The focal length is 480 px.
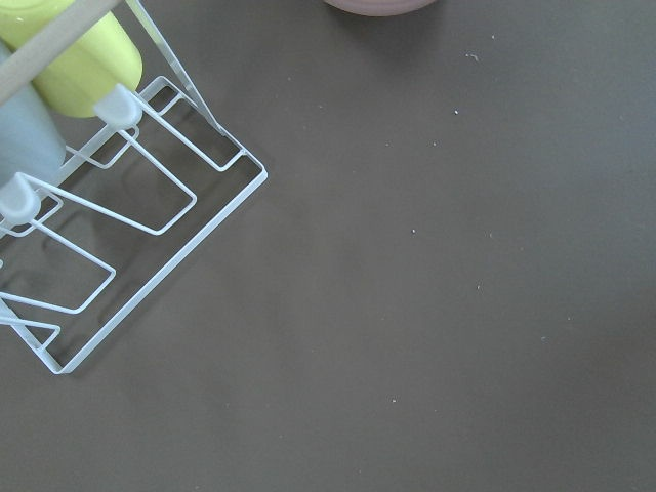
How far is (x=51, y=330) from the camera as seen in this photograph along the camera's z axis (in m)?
0.38

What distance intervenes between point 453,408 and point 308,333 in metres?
0.12

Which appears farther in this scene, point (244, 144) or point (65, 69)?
point (244, 144)

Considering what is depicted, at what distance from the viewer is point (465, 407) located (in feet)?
1.15

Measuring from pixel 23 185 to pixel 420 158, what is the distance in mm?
281

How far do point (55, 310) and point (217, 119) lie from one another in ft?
0.65

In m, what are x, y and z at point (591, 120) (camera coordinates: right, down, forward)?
(0.218, -0.106, 0.393)

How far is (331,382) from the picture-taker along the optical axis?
1.182 feet

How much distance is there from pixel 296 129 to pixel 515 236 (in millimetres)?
199

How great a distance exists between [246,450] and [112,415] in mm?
107

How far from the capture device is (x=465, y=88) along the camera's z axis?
40.5 cm

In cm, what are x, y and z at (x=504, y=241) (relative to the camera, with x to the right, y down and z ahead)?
(13.9, -0.6, 37.6)

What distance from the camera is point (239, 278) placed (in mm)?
381

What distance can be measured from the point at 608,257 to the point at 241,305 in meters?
0.29

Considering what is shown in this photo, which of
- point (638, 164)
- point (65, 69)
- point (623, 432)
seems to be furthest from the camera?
point (638, 164)

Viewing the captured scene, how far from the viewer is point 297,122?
1.335 ft

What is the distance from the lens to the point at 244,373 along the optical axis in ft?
1.20

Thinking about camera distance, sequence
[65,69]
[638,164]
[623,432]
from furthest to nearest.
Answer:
1. [638,164]
2. [623,432]
3. [65,69]

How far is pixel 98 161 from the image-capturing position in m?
0.41

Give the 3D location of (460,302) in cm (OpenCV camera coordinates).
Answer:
(10.2, 4.2, 36.8)

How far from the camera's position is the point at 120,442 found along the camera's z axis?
36.0 centimetres

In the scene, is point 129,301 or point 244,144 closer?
point 129,301

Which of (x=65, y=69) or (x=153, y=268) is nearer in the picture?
(x=65, y=69)
